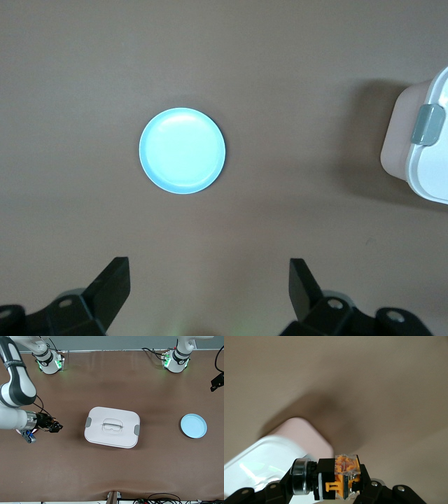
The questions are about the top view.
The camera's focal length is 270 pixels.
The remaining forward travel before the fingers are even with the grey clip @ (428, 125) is 27.7 cm.
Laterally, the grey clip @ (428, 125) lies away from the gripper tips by 33.2 cm right.
